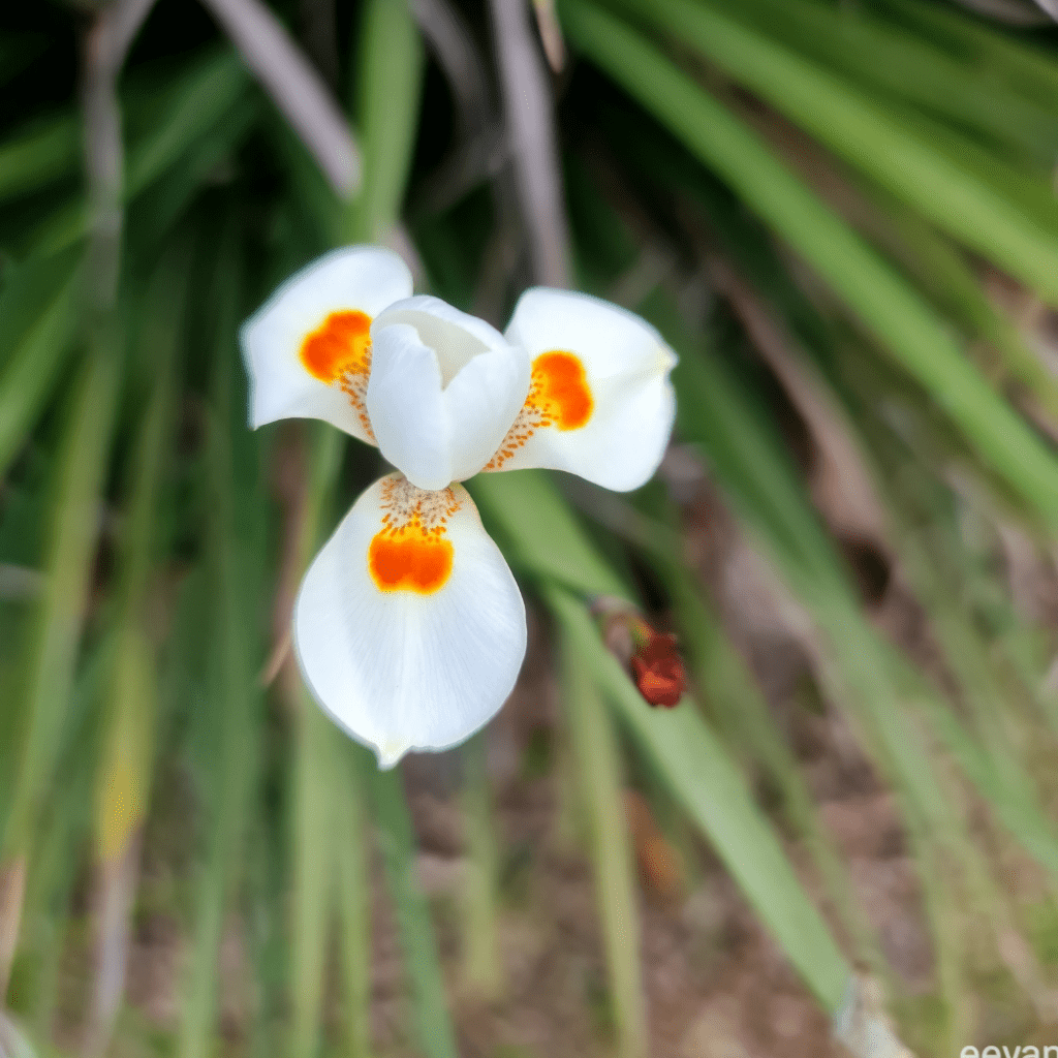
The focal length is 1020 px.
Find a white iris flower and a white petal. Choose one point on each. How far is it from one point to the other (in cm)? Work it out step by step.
White iris flower: pixel (440, 429), depth ≈ 11.1 cm
White petal: pixel (408, 628), depth ≈ 11.6 cm
Offset across the image ≈ 2.3 cm
Depth offset = 11.6 − 11.1 = 0.5 cm
Straight-line distance = √(offset across the image² + depth offset²) = √(2.3² + 0.5²) = 2.4 cm
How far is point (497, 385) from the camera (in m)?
0.11
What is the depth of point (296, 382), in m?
0.12
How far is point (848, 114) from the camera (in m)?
0.15
